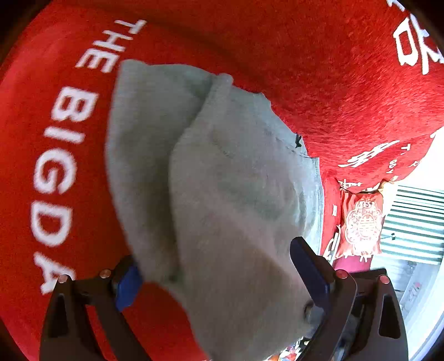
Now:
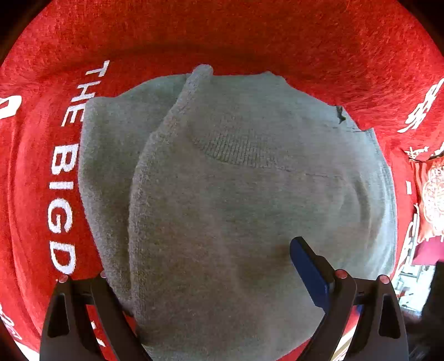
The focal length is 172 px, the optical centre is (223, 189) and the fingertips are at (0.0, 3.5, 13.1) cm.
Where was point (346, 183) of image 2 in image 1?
[295, 193]
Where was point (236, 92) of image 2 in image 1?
[242, 105]
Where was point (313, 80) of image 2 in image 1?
[290, 112]
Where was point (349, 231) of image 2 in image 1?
[290, 226]
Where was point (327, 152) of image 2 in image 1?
[287, 168]
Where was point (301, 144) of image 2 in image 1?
[273, 159]
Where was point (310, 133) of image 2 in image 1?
[279, 151]
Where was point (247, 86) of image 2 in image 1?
[249, 102]
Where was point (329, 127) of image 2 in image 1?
[289, 149]
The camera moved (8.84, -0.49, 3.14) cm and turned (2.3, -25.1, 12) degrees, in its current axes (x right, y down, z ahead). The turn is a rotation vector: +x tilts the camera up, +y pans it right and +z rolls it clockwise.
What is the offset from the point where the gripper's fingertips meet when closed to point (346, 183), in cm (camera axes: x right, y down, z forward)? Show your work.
Same point in image 1: (295, 193)
Lens distortion: too large to triangulate
Depth by eye: about 16.8 cm
Right of the camera: about 14.9 cm
Down from the camera: about -0.7 cm
From the fingertips = (right, down, depth) - fingertips = (14.9, -0.7, 16.8) - (0.0, 3.5, 13.1) = (14.9, -4.2, 3.7) cm
Between the fingers? no
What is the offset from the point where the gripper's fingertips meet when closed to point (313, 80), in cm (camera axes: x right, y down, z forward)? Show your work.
Same point in image 1: (290, 112)
Lens distortion: too large to triangulate
Depth by eye: about 17.2 cm
Right of the camera: about 12.0 cm
Down from the camera: about -14.5 cm
From the fingertips = (right, down, depth) - fingertips = (12.0, -14.5, 17.2) - (0.0, 3.5, 13.1) = (12.0, -18.0, 4.1) cm
Between the fingers? no
